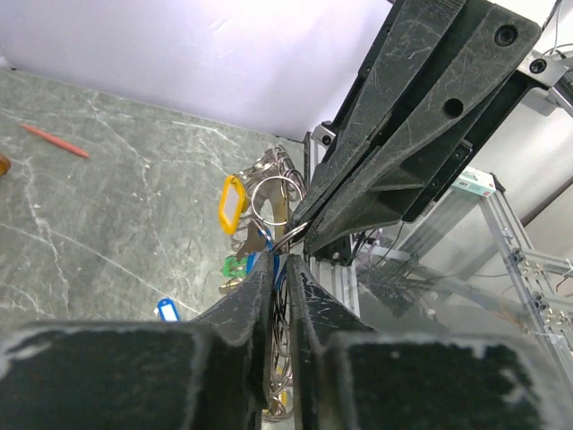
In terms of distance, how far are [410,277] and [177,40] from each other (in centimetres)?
100.5

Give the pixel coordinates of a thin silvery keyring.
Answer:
(269, 200)

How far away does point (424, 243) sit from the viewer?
1.228 meters

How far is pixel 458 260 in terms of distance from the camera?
1146 mm

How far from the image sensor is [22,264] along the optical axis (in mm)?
494

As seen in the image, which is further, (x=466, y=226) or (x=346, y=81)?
(x=466, y=226)

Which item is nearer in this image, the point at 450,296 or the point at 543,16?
the point at 543,16

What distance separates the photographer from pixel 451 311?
1022 millimetres

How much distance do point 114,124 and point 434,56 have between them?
73.0 centimetres

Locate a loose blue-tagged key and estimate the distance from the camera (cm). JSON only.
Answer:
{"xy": [165, 308], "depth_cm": 50.8}

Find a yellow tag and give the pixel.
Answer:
(231,203)

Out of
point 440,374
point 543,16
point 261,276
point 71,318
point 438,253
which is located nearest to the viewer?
point 440,374

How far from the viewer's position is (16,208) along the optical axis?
0.546 metres

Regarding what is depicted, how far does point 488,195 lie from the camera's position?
94.6 cm

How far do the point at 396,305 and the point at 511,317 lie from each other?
1.121 feet

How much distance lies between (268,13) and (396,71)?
0.656m

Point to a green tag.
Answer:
[235, 265]

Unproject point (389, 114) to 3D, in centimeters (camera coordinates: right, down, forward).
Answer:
(4.3, -4.2, 14.3)

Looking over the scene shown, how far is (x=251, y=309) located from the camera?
3.46 inches

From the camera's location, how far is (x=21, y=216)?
540 mm

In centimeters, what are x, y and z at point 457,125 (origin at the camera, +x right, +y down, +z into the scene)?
(7.5, -4.0, 15.1)
